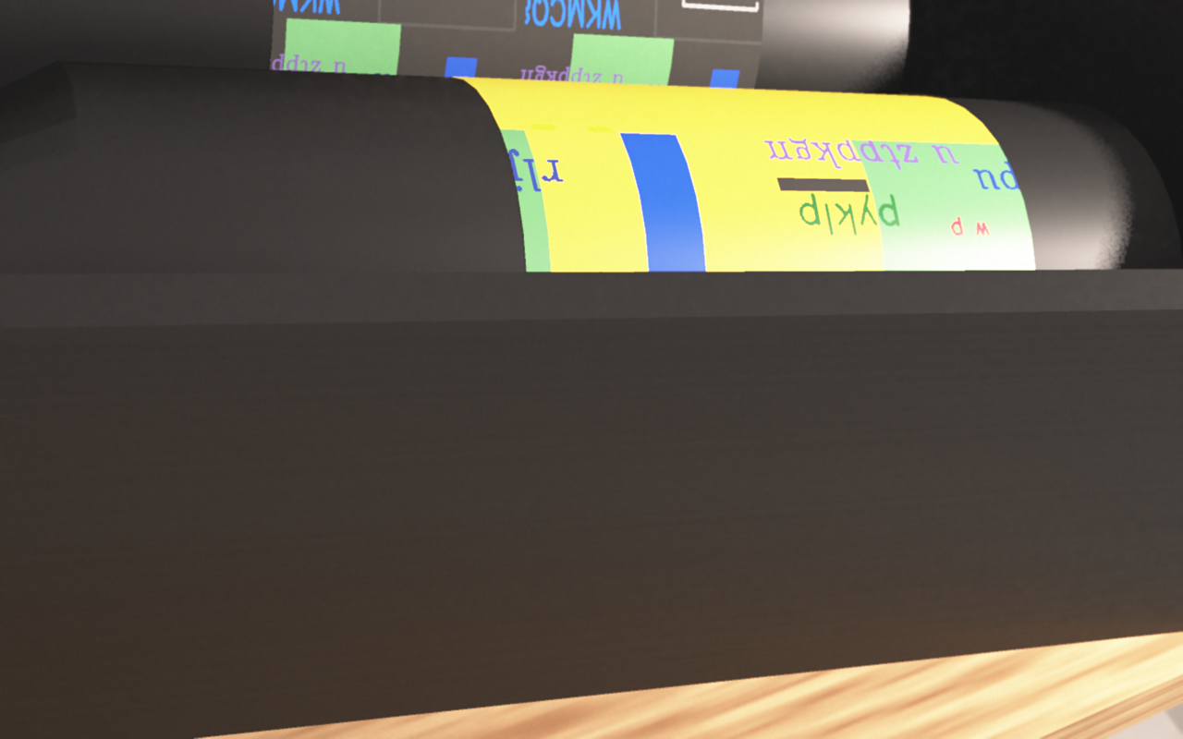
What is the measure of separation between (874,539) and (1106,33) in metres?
0.165

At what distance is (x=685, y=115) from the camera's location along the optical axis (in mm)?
368

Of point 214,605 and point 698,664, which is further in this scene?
point 698,664

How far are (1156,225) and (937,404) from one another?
0.331 ft

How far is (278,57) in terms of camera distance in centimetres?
38.0

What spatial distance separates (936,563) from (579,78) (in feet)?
0.434

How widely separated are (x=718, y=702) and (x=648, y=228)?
0.352 ft

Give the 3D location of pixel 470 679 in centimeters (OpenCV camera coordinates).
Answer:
(-2.4, 6.1, 35.9)

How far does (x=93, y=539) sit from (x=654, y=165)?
0.131 metres

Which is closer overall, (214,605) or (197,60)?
(214,605)

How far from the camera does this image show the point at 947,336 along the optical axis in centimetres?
31.1

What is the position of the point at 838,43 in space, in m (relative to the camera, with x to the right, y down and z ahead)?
(0.058, -0.077, 0.432)

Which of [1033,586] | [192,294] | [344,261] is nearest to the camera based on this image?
[192,294]

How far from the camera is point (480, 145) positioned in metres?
0.342

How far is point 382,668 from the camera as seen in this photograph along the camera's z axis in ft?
1.134

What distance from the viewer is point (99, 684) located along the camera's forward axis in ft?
1.055

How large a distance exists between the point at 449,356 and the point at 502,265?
0.061 meters

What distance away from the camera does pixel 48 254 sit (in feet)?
1.003

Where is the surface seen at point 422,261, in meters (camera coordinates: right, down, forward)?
(-0.030, -0.019, 0.329)

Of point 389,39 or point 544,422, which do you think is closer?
point 544,422

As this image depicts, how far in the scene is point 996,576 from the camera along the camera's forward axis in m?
0.391

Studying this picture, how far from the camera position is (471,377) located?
282mm

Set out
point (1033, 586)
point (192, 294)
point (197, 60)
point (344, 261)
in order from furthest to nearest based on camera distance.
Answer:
point (1033, 586), point (197, 60), point (344, 261), point (192, 294)
